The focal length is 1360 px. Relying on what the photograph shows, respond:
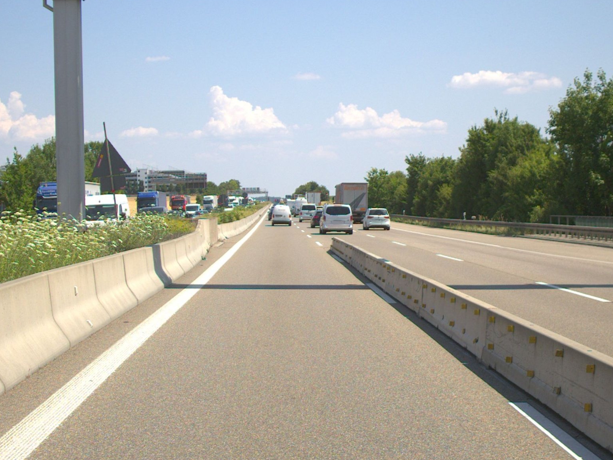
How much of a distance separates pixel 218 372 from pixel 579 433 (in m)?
4.14

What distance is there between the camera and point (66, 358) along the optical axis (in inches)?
528

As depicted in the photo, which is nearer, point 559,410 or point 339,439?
point 339,439

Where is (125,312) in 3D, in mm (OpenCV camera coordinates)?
(-2446, 1109, 18410)

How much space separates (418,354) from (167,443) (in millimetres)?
5954

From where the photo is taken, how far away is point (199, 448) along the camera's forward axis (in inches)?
341

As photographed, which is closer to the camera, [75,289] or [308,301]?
[75,289]

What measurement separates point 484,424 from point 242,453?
82.6 inches

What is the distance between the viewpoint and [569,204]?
79.4m

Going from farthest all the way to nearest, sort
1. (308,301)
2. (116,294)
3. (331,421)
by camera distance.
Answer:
(308,301) → (116,294) → (331,421)

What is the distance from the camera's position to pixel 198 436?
919cm

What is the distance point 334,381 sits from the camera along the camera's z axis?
1223 cm

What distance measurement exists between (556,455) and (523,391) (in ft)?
9.97

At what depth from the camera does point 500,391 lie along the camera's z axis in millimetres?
11594

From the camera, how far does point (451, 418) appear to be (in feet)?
33.2

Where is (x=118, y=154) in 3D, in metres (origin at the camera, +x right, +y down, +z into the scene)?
(-5.31, -2.13, 38.39)

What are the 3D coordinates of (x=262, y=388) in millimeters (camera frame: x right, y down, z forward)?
(-381, 1348, 11658)

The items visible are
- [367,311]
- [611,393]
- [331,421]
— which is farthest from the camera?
[367,311]

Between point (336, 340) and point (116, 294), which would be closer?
point (336, 340)

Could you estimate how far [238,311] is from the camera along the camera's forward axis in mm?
20103

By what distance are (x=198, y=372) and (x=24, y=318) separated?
167cm

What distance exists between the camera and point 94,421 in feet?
31.9

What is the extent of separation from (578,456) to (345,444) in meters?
1.48
